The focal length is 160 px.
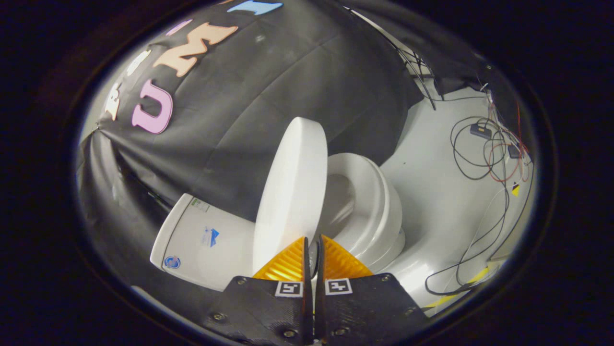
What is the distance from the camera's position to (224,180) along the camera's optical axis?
0.730 m

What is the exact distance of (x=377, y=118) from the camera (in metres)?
0.640

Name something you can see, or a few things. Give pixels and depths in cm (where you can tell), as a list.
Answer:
- pale floor [441,202]: 41.7 cm
- lid [290,192]
- seat [379,192]: 23.6 cm
- bowl [343,202]
- black cloth wall [288,77]: 48.2 cm
- tank [204,240]: 34.6 cm

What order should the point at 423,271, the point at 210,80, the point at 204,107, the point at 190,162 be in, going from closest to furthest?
the point at 423,271, the point at 210,80, the point at 204,107, the point at 190,162

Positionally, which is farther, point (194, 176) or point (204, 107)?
point (194, 176)

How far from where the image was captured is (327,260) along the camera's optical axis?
0.099m

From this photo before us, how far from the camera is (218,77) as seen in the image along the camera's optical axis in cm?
42.0

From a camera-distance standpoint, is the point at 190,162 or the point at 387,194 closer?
the point at 387,194

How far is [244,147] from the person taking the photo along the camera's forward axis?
25.30 inches

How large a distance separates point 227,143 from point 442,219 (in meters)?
0.921

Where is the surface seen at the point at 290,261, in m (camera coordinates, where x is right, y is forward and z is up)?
(-0.015, 0.098, -0.067)

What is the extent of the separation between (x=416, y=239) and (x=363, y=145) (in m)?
0.532

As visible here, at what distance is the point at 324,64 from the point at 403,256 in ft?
2.867

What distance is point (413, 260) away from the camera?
380 millimetres

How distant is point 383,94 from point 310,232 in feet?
2.422

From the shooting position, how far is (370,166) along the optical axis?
27.2 cm

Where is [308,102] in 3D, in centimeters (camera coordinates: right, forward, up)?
(-1.3, 56.2, 35.2)

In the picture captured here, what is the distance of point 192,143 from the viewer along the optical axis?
0.575 meters
